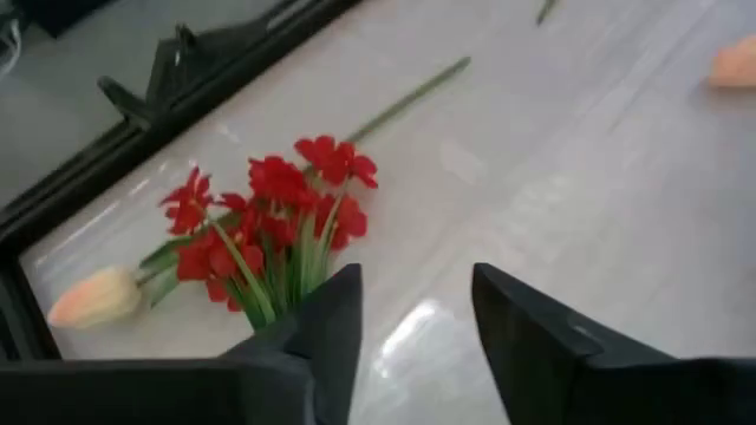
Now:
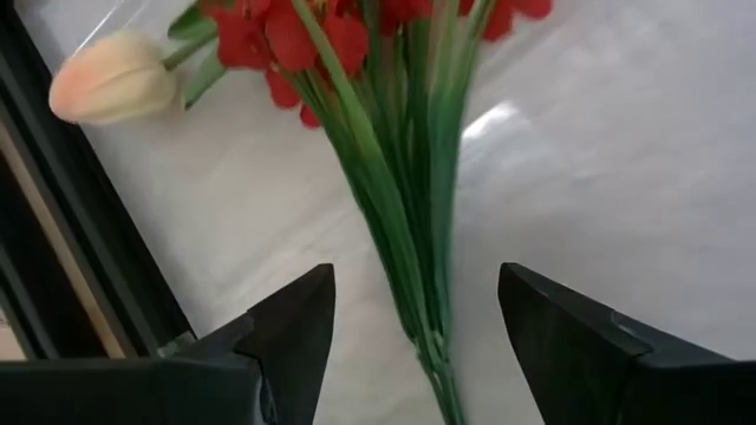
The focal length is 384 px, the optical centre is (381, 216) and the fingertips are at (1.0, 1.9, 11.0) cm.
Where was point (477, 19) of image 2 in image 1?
[326, 239]
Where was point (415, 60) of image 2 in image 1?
[293, 263]
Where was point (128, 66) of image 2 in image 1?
[114, 286]
